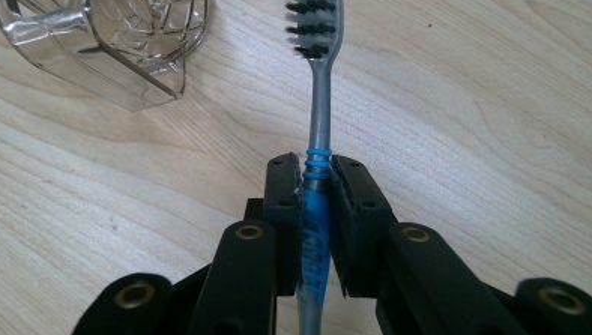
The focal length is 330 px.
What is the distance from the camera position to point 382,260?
0.077 m

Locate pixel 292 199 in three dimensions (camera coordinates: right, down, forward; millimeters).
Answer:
(-1, 8, 81)

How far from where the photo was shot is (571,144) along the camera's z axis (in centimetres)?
16.2

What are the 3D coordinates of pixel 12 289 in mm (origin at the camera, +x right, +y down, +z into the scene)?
(-134, 58, 149)

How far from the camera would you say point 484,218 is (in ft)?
0.511

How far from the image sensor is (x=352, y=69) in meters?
0.166

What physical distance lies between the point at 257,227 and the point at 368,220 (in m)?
0.026

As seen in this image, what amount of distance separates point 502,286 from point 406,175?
0.218ft

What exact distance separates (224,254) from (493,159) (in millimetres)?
147

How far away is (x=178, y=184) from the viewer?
0.515 feet

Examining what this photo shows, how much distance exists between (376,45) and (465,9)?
51 millimetres

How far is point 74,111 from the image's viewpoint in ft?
0.532

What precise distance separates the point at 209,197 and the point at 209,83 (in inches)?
2.28

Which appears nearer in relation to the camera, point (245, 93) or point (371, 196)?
point (371, 196)

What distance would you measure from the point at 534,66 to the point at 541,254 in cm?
9.2

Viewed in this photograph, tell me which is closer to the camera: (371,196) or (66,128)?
(371,196)

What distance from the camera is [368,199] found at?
0.264 feet

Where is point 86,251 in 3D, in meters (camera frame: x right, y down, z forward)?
(-0.100, 0.040, 0.152)

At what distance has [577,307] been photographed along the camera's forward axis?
5.7 cm

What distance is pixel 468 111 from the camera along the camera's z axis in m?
0.164

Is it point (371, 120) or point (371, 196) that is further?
point (371, 120)
